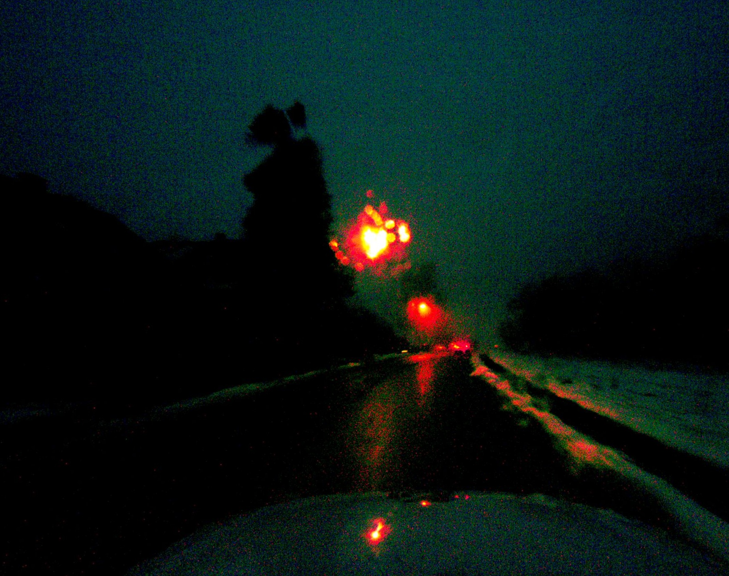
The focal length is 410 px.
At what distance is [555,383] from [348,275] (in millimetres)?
27432

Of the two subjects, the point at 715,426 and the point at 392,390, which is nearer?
the point at 715,426

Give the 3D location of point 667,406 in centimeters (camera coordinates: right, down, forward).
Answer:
(497, 189, 602)

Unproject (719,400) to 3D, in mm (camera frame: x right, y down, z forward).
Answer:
(7150, 2181, 7271)

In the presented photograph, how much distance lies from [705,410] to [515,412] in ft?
9.97

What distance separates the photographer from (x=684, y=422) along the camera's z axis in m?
4.94

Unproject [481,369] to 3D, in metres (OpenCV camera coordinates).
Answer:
(4.68, 3.18, 15.67)

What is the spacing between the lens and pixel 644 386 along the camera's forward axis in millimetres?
9693

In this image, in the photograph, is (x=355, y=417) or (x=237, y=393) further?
(x=237, y=393)

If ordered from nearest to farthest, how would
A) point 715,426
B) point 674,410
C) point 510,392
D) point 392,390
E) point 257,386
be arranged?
1. point 715,426
2. point 674,410
3. point 510,392
4. point 392,390
5. point 257,386

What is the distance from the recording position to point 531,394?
8.82 m

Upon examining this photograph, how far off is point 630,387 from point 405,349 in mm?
40964

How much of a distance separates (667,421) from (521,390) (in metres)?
4.26

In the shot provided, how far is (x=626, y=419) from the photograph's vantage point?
5.66 m

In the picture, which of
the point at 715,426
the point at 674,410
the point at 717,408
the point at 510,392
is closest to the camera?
the point at 715,426

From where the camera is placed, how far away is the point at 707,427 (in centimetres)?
468

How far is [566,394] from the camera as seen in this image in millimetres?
8540

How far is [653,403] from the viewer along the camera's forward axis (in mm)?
6361

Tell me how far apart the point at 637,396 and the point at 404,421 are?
4.91m

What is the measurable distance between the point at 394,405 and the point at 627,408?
15.2ft

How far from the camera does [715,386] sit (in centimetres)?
1080

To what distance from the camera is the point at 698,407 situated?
19.4 ft

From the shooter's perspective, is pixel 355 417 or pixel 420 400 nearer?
pixel 355 417
